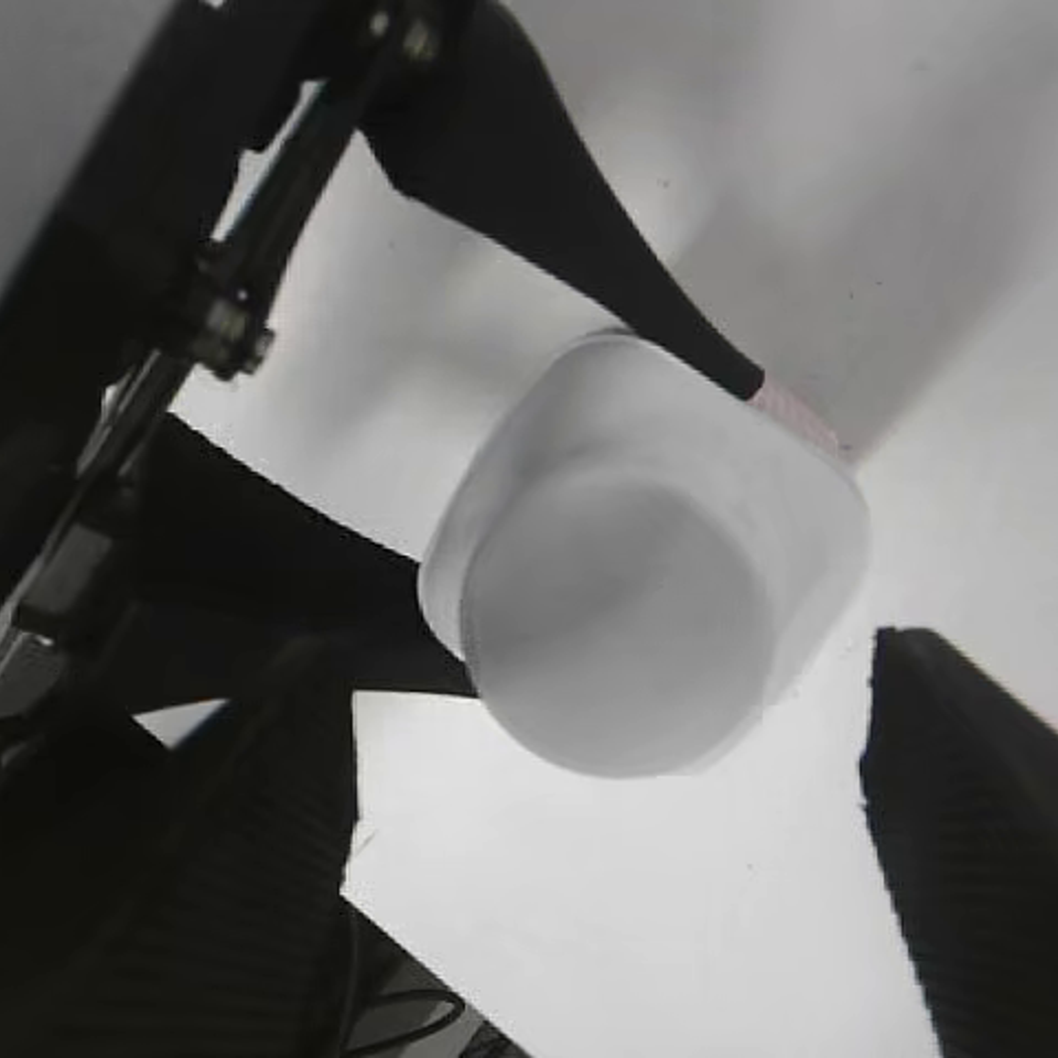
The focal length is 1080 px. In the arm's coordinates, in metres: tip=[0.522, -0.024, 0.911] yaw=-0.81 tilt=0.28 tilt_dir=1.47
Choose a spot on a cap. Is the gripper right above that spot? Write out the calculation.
Cap: at (616, 622)
Going straight down, the gripper lands at: (635, 667)
Gap right in the picture ≈ -0.003 m
Gap up in the picture ≈ 0.006 m
Picture right, in the arm's axes = (cos(yaw), sin(yaw)) = (cos(-0.81), sin(-0.81)) = (0.689, -0.724)
Picture up, in the arm's axes = (-sin(yaw), cos(yaw)) = (0.724, 0.689)
Move = gap right * picture right + gap up * picture up = -0.003 * (0.689, -0.724) + 0.006 * (0.724, 0.689) = (0.002, 0.006) m
Target = tip + move = (0.522, -0.024) + (0.002, 0.006) = (0.524, -0.018) m
Length of the move = sqrt(0.002^2 + 0.006^2) = 0.006 m
Lined up (within 0.02 m)? 0.006 < 0.02, so yes
